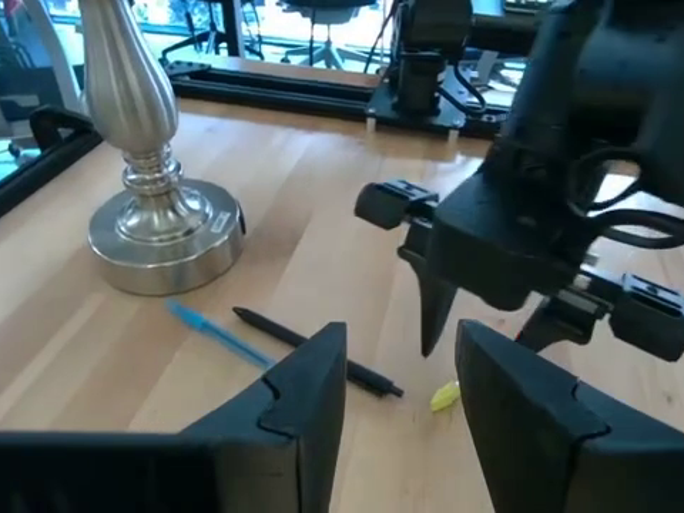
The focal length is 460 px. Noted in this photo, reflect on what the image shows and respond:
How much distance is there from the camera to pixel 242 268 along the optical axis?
0.405m

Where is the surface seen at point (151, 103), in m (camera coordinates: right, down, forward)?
(-0.134, -0.108, 0.324)

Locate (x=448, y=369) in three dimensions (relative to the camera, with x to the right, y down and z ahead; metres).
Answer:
(0.077, 0.082, 0.332)

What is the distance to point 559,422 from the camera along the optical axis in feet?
0.199

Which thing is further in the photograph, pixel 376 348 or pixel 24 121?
pixel 24 121

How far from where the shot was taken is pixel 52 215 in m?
0.450

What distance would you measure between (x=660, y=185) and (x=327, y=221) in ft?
1.071

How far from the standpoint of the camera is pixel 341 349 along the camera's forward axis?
0.090m

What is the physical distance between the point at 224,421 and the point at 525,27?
90.9 centimetres

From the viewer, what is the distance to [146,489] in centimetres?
3.5

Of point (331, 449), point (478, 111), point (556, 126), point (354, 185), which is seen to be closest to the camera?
point (331, 449)

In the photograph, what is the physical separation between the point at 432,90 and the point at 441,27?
0.086 m

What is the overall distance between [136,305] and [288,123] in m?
0.350

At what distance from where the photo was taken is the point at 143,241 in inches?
14.60

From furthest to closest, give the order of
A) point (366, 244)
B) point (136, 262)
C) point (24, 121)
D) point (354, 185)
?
point (24, 121) → point (354, 185) → point (366, 244) → point (136, 262)

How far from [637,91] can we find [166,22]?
3206mm

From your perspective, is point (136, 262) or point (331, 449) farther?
point (136, 262)

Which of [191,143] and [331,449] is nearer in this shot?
[331,449]

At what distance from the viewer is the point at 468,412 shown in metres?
0.096

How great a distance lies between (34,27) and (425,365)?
63.13 inches

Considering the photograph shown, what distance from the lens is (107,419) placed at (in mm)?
293

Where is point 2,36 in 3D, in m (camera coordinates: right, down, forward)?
(-1.005, -0.651, 1.360)

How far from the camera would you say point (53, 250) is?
412 millimetres
